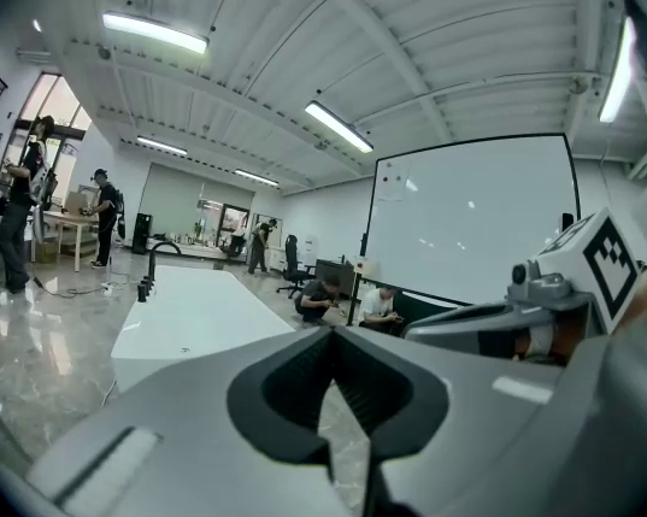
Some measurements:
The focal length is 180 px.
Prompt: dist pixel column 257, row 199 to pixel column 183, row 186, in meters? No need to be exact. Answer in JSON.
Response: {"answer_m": 1.9}

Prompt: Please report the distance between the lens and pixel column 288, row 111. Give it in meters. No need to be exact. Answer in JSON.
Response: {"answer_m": 1.9}

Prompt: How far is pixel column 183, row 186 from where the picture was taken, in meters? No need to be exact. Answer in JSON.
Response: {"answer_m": 3.6}

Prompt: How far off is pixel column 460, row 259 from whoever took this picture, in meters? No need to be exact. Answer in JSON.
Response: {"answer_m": 0.7}

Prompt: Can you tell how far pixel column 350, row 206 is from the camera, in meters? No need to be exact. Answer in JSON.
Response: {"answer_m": 3.7}

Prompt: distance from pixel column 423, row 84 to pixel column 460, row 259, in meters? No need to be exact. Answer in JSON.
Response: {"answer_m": 1.7}

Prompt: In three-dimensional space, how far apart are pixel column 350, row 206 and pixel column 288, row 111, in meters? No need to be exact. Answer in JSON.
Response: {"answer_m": 2.2}

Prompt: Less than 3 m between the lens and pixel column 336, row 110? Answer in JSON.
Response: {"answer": true}

